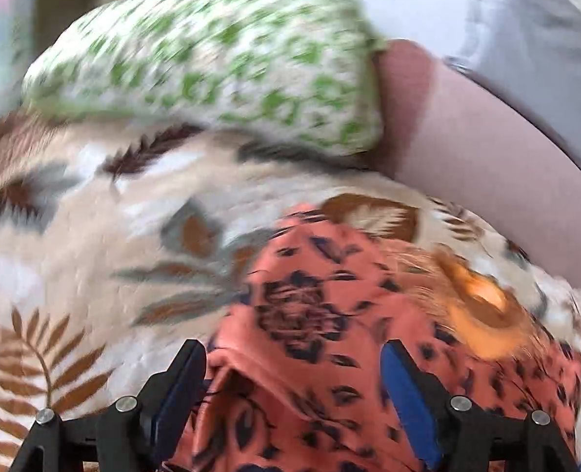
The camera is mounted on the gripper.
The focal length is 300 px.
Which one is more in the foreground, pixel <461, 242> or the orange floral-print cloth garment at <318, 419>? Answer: The orange floral-print cloth garment at <318, 419> sits closer.
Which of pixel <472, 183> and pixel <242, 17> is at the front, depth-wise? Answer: I'd say pixel <242, 17>.
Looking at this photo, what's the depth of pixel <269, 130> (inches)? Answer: The camera is 13.3 inches from pixel <269, 130>.
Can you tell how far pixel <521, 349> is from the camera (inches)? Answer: 9.9 inches.
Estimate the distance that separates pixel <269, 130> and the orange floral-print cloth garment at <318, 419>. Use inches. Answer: 11.8 inches or so.
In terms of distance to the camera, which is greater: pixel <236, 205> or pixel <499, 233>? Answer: Farther: pixel <499, 233>
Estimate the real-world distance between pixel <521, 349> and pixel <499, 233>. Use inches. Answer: 9.4 inches or so.
